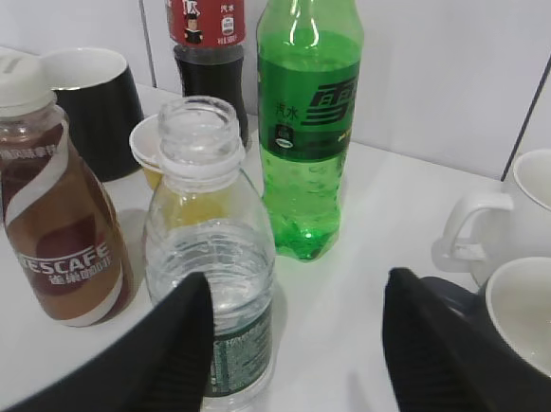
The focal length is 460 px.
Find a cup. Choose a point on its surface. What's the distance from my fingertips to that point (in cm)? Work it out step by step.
Where the fingertips would meet: at (301, 307), depth ≈ 12.1 cm
Cup: at (98, 109), depth ≈ 36.5 cm
Forward = object depth - fingertip depth = 36.5 - 12.1 = 24.4 cm
Right of the fingertips ≈ -16.0 cm
Down from the fingertips ≈ -10.4 cm
Straight-line distance = √(forward² + right² + down²) = √(24.4² + (-16.0)² + (-10.4)²) = 31.0 cm
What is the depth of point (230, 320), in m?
0.20
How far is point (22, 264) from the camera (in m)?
0.25
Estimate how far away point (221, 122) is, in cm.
16.8
